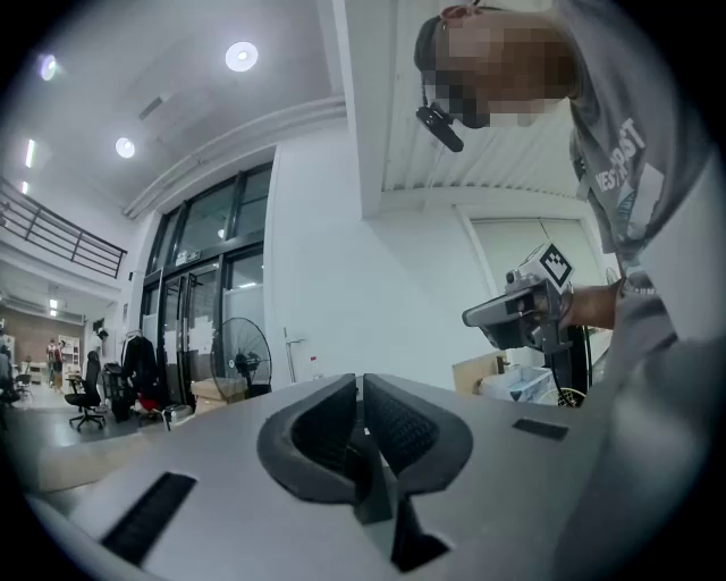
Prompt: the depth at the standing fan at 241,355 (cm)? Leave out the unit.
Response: 122.4

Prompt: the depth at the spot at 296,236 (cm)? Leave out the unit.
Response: 177.9

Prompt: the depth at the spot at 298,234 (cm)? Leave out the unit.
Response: 178.5

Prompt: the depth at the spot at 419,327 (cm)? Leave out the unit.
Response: 149.0

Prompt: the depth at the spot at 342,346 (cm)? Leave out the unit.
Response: 148.8

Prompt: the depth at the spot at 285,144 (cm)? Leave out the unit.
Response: 230.9

